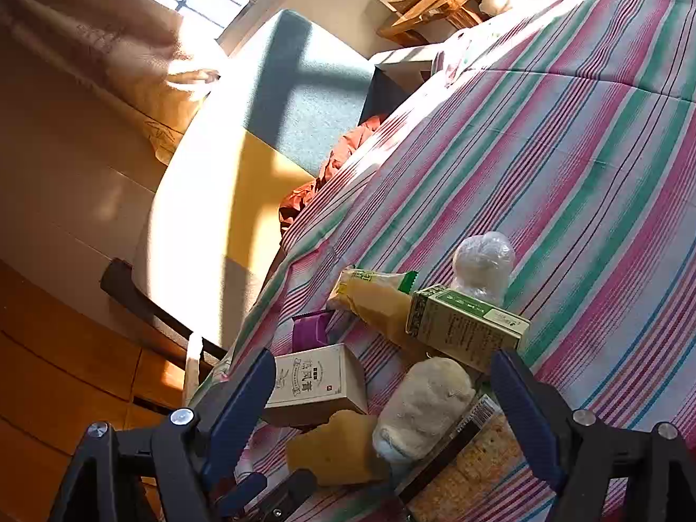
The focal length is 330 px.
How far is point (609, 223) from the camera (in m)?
0.179
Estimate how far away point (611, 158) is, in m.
0.192
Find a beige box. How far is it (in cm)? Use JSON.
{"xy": [316, 384], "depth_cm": 24.6}
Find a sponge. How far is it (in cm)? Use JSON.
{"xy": [336, 450], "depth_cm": 20.4}
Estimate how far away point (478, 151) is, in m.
0.319
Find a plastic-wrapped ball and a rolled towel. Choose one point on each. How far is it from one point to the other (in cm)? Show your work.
Plastic-wrapped ball: pixel (485, 260), depth: about 20.6 cm
Rolled towel: pixel (423, 406), depth: about 17.5 cm
Gap in the image plane: about 9.5 cm
Depth gap = 20.6 - 17.5 = 3.1 cm
Total distance = sqrt(gap in the image plane^2 + depth gap^2) = sqrt(9.5^2 + 3.1^2) = 10.0 cm
